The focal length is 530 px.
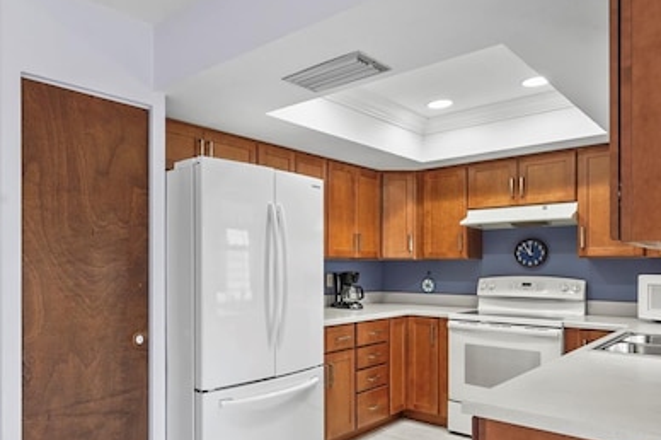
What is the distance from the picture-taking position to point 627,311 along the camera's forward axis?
415 cm

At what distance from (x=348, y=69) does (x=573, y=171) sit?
2392 mm

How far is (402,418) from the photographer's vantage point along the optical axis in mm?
4322

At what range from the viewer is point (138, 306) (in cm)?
239

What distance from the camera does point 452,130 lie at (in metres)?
4.40

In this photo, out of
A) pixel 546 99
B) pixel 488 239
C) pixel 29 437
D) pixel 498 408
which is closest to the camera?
pixel 498 408

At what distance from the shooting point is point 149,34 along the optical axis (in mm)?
2563

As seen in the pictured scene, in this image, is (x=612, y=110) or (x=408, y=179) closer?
(x=612, y=110)

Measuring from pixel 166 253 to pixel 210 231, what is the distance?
0.98 feet

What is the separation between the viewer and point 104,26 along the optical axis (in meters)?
2.36

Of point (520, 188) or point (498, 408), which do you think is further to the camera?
point (520, 188)

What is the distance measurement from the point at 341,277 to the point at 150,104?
2.49 m

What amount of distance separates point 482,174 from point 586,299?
48.0 inches

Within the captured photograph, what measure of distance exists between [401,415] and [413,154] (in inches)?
82.5

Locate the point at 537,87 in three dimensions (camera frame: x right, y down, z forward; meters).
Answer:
(1.29, -0.82, 3.76)

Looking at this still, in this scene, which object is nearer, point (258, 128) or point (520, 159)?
point (258, 128)

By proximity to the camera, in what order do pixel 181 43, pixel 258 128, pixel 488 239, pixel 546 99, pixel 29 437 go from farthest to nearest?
pixel 488 239 > pixel 546 99 > pixel 258 128 > pixel 181 43 > pixel 29 437

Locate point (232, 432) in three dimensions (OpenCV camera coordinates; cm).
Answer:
(-47, 102, 244)

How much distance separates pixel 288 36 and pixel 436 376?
118 inches

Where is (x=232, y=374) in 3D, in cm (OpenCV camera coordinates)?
(-47, 74, 247)

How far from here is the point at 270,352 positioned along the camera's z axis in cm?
267

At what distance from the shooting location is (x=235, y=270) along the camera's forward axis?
2.53 m

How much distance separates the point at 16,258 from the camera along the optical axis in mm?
1925
